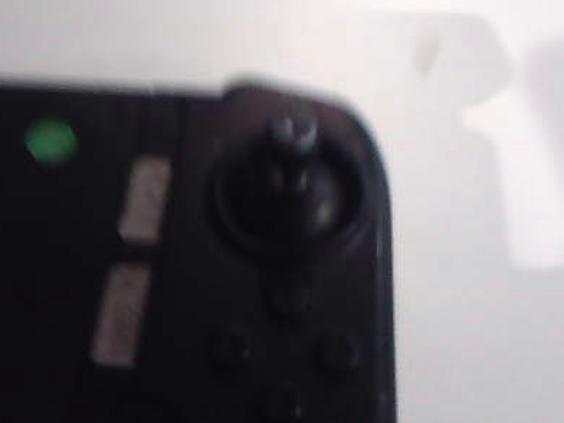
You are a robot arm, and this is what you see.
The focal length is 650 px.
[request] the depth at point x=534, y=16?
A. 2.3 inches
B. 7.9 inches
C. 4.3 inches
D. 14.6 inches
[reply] B
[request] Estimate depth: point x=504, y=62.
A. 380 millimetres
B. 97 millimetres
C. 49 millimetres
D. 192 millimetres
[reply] D
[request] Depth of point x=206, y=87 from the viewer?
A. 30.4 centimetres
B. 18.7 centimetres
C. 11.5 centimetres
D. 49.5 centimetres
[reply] B
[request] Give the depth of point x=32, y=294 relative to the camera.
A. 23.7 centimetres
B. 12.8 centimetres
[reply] B
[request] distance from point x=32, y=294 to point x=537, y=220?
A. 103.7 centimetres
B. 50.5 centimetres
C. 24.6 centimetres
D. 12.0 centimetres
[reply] D
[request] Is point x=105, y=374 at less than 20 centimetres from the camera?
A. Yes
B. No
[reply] A
